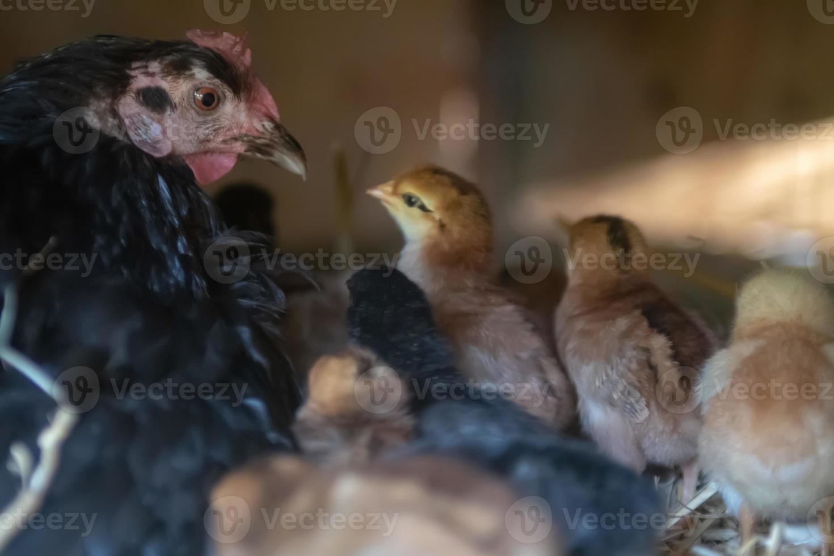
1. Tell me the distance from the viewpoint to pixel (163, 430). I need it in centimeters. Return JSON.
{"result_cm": 23.7}
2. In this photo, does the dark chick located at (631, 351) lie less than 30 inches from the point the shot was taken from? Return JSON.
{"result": true}
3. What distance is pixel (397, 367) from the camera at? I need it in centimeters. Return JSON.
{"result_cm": 25.5}
